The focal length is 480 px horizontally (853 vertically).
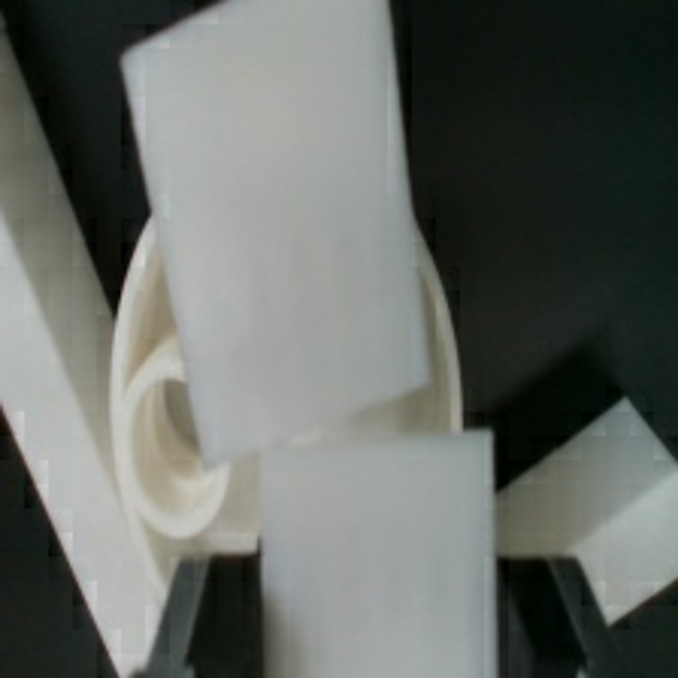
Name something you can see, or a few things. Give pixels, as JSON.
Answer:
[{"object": "held leg", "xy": [376, 561]}]

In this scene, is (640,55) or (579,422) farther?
(579,422)

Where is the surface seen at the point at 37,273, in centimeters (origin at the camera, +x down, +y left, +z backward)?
(-0.9, 8.6, -13.5)

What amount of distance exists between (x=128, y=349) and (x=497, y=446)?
0.402ft

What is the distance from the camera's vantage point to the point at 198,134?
0.095 meters

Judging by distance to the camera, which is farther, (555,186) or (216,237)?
(555,186)

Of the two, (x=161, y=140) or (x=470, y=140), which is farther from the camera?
(x=470, y=140)

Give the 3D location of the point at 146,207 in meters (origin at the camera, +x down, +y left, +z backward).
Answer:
(-0.023, 0.064, -0.156)

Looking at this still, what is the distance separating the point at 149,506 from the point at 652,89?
0.555 ft

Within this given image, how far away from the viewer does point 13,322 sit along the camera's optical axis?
132mm

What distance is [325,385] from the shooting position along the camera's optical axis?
0.330 ft

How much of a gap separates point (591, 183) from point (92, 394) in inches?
6.27

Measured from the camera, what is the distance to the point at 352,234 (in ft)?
0.317

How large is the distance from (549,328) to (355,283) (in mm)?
93

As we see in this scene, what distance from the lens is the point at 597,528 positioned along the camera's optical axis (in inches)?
5.55

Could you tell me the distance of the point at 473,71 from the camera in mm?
147

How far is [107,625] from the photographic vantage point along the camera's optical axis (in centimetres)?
14.9

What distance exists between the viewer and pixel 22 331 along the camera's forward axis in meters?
0.132
